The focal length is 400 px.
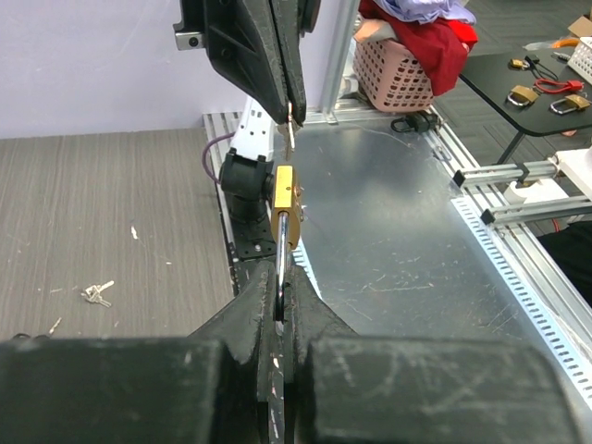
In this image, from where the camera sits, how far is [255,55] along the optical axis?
20.5 cm

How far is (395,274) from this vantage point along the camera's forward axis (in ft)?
2.271

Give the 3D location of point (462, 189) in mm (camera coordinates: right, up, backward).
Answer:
(353, 69, -859)

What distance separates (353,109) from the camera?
39.19 inches

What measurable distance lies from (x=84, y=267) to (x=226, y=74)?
521 millimetres

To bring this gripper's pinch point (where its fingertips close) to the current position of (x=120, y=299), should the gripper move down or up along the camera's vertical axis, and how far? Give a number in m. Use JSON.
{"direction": "down", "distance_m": 0.099}

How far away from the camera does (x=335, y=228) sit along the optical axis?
29.30 inches

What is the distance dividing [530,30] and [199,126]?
3667mm

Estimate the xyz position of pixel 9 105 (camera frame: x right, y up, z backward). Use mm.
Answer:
(-563, 228, -759)

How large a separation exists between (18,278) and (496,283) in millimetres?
787

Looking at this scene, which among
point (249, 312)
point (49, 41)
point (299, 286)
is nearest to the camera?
point (249, 312)

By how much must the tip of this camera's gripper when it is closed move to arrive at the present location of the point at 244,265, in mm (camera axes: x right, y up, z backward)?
(-78, -53, -514)

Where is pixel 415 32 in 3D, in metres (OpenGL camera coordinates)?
(0.248, 0.393, -0.839)

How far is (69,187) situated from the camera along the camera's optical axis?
0.728m

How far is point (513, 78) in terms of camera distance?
124.9 centimetres

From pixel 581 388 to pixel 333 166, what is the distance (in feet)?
1.847

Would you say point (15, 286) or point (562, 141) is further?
point (562, 141)

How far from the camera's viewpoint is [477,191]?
2.823 ft

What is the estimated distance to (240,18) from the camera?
0.202 metres

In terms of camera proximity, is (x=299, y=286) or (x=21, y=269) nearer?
(x=299, y=286)

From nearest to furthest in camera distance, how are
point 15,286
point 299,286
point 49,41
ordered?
1. point 299,286
2. point 15,286
3. point 49,41

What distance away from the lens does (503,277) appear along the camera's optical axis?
2.361ft

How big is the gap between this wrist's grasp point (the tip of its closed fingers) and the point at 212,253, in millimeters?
545

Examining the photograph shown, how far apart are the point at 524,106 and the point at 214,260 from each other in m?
0.991

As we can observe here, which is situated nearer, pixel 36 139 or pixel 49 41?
pixel 49 41

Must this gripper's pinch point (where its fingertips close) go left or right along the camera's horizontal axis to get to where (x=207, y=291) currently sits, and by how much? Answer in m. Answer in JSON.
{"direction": "left", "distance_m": 0.133}

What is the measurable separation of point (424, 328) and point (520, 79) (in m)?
0.994
